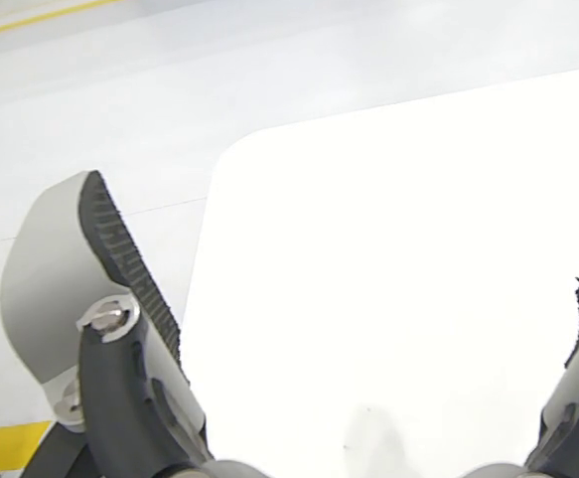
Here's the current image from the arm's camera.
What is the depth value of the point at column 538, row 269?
28.7 cm
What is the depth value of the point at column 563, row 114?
35.9 cm
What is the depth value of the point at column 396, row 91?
158.3 cm
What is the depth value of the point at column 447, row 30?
172.9 cm
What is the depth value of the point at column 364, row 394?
27.5 cm
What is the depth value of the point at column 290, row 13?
211.9 cm
